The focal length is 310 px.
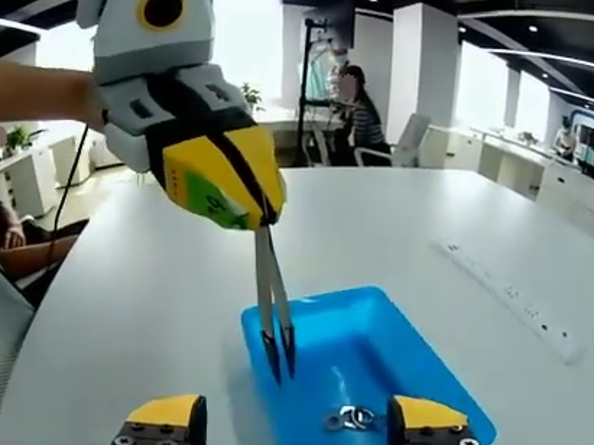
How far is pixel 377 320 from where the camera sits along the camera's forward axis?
248 millimetres

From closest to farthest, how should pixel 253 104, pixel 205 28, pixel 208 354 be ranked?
pixel 205 28, pixel 208 354, pixel 253 104

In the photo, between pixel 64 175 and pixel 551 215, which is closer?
pixel 551 215

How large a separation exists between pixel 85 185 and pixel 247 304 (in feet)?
13.22

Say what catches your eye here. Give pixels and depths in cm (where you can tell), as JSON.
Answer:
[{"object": "tweezers", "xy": [268, 288]}, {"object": "container", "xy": [421, 379], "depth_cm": 18.9}]

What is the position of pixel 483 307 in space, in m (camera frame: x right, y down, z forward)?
(0.225, 0.095, 0.307)

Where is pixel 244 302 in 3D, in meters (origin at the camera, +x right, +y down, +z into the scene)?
(-0.055, 0.083, 0.310)

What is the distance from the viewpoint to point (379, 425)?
0.18 m

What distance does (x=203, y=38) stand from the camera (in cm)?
15.8

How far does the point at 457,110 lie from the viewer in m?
4.18

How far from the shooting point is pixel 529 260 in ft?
1.36

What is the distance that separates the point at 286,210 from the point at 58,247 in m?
0.63

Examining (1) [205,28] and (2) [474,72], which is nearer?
(1) [205,28]

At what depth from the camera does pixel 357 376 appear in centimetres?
22.3

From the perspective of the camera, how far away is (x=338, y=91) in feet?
6.37

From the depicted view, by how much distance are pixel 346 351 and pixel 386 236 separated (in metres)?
0.26

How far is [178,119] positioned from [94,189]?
375.8cm

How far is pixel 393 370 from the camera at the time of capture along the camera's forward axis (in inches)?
8.65
